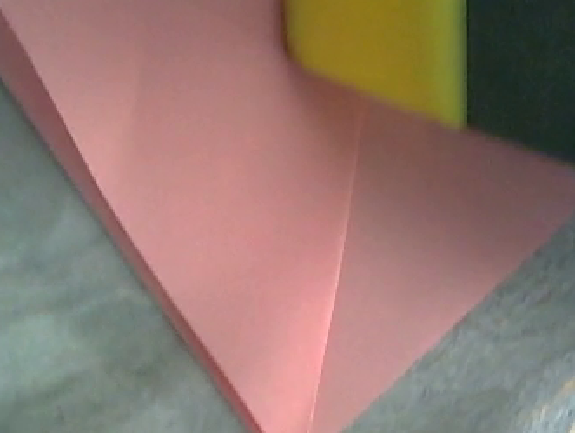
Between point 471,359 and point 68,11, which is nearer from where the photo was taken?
point 68,11

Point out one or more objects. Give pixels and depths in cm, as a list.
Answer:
- paper (245, 200): 12.3 cm

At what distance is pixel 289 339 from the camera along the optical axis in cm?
12.9

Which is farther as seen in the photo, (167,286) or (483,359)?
(483,359)

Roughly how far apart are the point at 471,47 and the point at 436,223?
0.192ft

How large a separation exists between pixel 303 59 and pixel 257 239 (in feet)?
0.106

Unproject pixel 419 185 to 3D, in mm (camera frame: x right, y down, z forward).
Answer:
(27, -6, 140)

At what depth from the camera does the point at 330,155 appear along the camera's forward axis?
0.129 m

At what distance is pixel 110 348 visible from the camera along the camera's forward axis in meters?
0.114

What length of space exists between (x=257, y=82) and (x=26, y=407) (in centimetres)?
6.4

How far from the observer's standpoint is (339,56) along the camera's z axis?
107 mm

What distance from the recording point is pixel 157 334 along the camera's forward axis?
0.118 metres

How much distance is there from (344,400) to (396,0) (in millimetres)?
79

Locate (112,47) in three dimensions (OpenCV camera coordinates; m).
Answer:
(-0.026, -0.026, 0.110)

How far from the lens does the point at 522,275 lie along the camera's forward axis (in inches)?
6.18

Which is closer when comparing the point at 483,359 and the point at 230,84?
the point at 230,84

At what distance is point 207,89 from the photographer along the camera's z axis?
0.117 metres

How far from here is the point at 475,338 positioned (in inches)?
5.97
